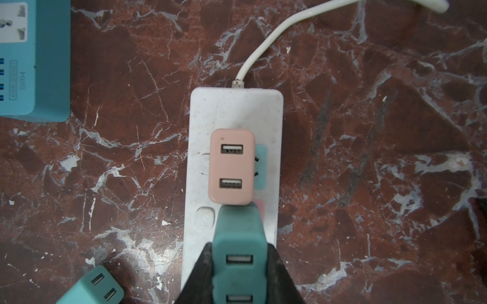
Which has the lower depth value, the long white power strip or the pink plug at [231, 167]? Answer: The pink plug
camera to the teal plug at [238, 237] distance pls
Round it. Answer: 8 centimeters
